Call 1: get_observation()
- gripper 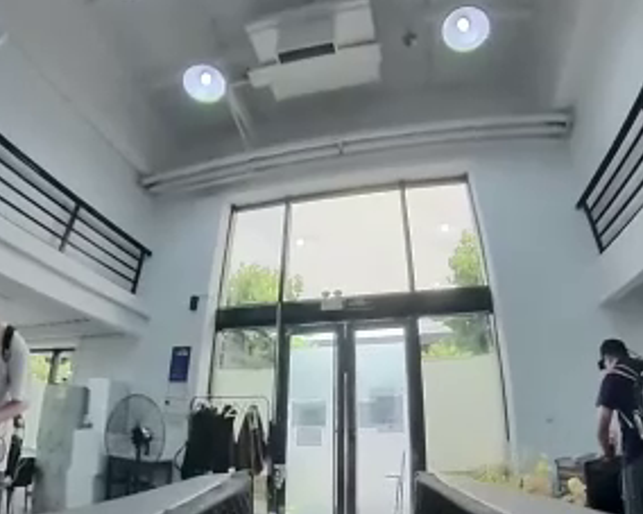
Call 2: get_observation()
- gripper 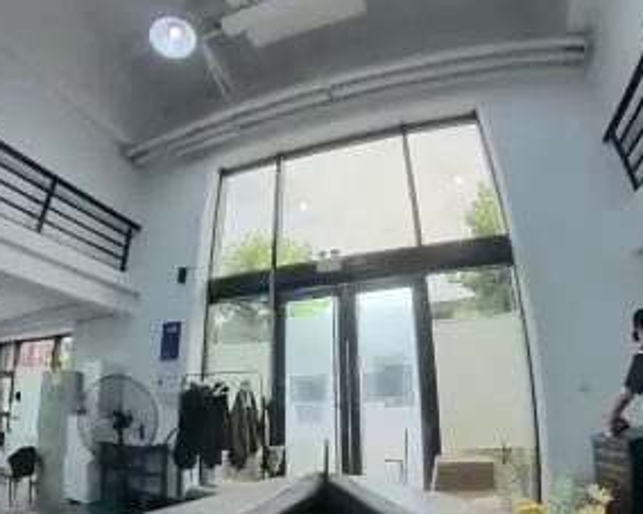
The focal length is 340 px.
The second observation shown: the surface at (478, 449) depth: 2.5 m.
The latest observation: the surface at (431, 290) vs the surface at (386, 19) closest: The surface at (431, 290).
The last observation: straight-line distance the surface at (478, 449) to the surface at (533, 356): 0.9 m.
